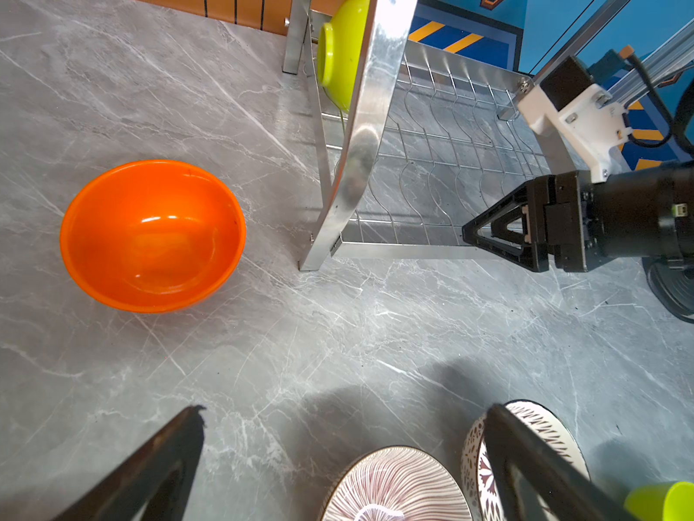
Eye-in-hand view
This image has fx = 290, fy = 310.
hand move to the steel dish rack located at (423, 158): 0.11 m right, 0.02 m up, 0.36 m forward.
TCP lateral offset to the orange bowl located at (154, 223): 0.15 m left.
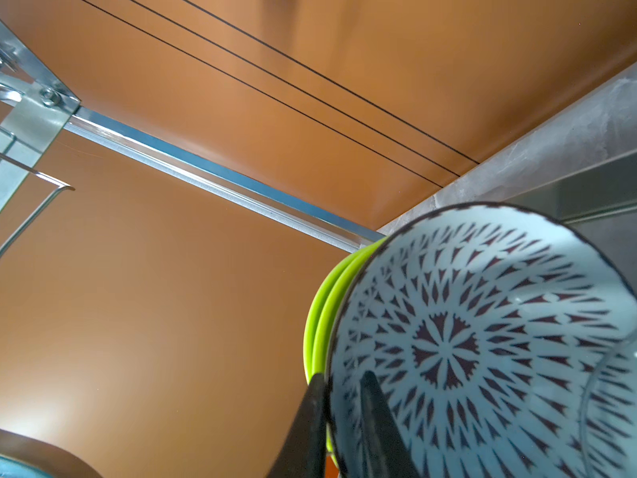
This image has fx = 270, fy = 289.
hand move to the patterned bowl located at (488, 307): 0.07 m right, 0.00 m up, 0.03 m forward.
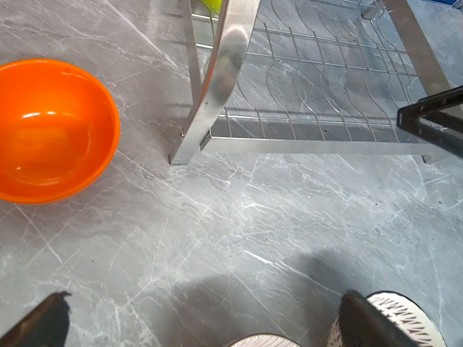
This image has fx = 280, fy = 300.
hand move to the steel dish rack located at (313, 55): 0.16 m right, 0.01 m up, 0.38 m forward.
